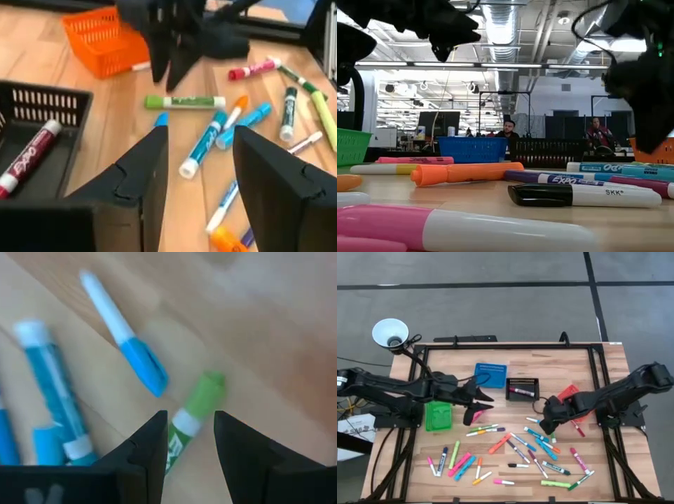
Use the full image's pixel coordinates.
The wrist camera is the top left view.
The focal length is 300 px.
### From the end effector's own viewpoint, up or down to point at the red marker at (x=26, y=161)? Tell me briefly.
Down from the camera's view.

### which way to nudge the arm for the red marker at (x=26, y=161), left or right
Tell me briefly.
Easy: left.

### Please estimate how far the red marker at (x=26, y=161) lies ahead of the gripper tips along its pointing axis. Tell me briefly.
That'd be 16.5 centimetres.

